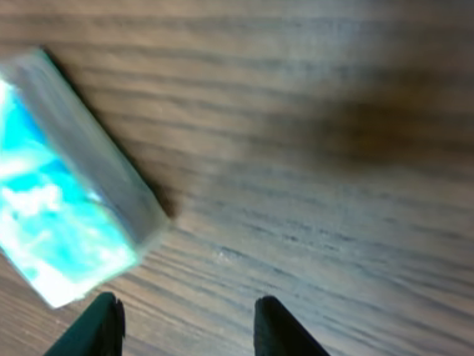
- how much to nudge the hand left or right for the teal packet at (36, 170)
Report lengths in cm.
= 4.6 left
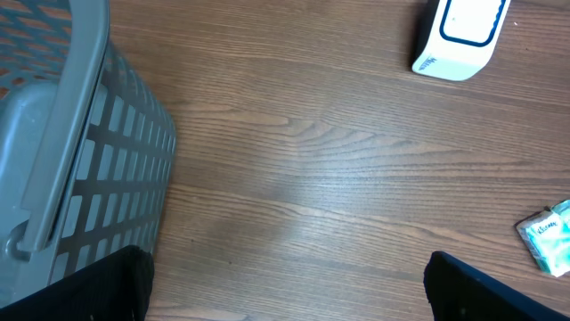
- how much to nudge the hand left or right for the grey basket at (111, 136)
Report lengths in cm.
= 12.5 left
